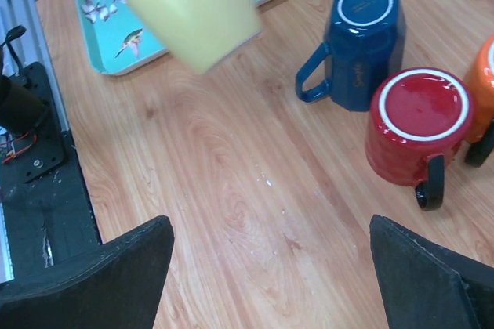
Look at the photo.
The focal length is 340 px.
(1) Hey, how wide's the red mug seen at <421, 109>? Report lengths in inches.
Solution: 3.1 in
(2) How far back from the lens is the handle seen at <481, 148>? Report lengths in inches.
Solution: 11.5 in
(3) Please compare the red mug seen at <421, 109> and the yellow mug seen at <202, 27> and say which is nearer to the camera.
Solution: the yellow mug
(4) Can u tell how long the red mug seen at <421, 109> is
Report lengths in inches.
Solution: 4.4 in
